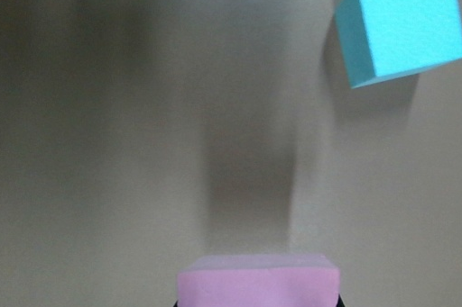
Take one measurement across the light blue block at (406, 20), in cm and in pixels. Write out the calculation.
True size ≈ 7.9 cm
Opposite edges: (339, 36), (458, 9)
Apparent size = √((458 - 339)² + (36 - 9)²) = 122 px
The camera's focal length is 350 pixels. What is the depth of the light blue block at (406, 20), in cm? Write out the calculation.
Distance from the camera = focal length · true size / apparent size = 350 · 7.9 / 122 = 22.7 cm
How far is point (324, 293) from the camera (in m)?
0.13
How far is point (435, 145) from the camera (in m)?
0.28
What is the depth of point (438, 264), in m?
0.29
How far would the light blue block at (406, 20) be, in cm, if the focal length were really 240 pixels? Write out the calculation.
Distance from the camera = focal length · true size / apparent size = 240 · 7.9 / 122 = 15.5 cm
